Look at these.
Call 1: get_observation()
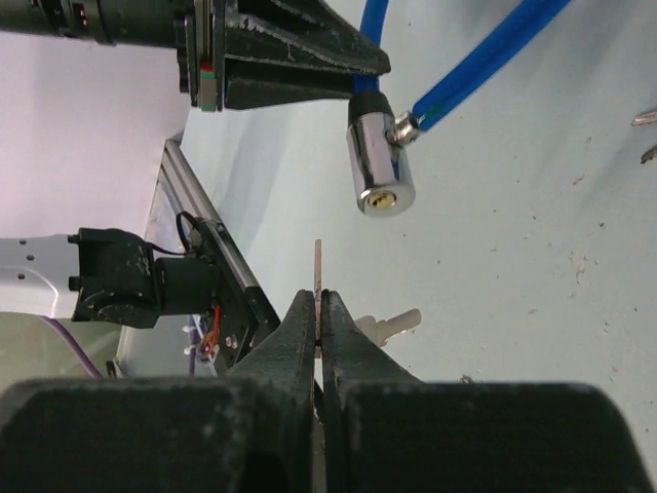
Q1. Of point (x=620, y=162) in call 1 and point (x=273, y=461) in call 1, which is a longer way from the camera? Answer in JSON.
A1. {"answer": "point (x=620, y=162) in call 1"}

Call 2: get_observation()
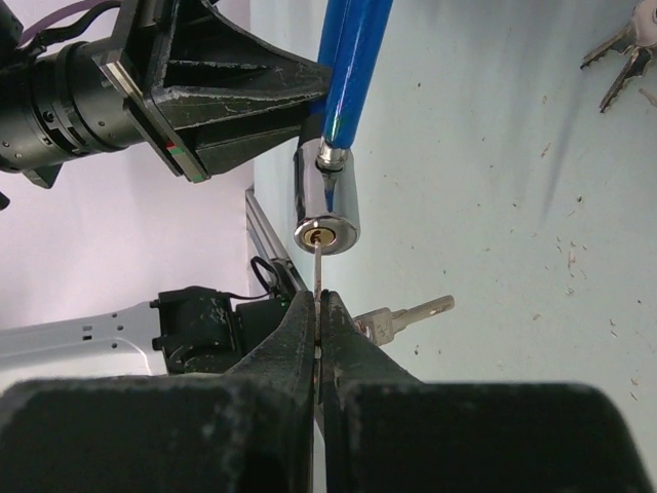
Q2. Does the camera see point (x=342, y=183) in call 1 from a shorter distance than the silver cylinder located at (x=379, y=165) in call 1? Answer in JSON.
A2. {"answer": false}

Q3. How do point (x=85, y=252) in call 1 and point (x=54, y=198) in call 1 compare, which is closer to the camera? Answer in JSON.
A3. {"answer": "point (x=85, y=252) in call 1"}

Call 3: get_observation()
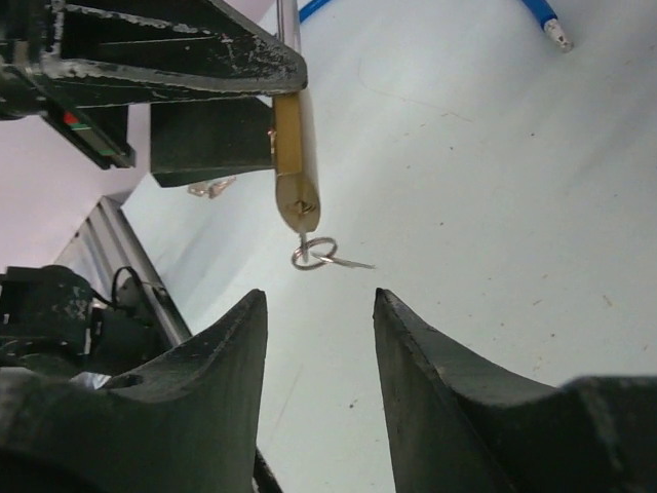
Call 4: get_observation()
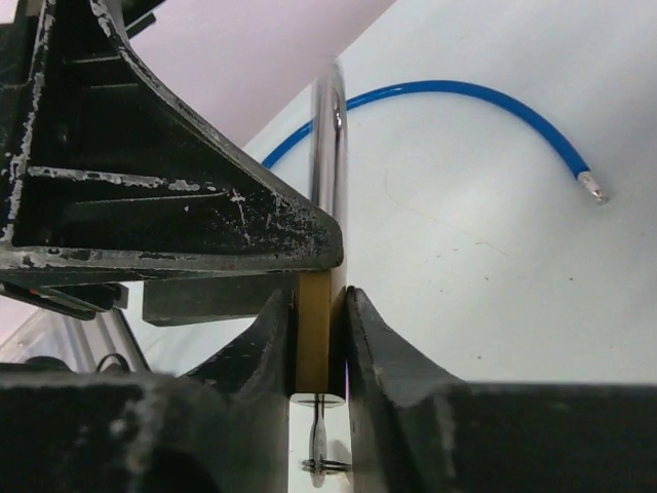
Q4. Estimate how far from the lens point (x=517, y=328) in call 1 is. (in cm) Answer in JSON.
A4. {"answer_cm": 21.3}

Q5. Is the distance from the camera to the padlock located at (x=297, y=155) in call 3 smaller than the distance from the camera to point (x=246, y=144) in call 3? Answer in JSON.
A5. {"answer": true}

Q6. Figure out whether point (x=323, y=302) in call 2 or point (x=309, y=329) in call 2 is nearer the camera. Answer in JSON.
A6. {"answer": "point (x=309, y=329) in call 2"}

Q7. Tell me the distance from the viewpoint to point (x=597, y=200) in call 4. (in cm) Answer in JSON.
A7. {"answer_cm": 34.9}

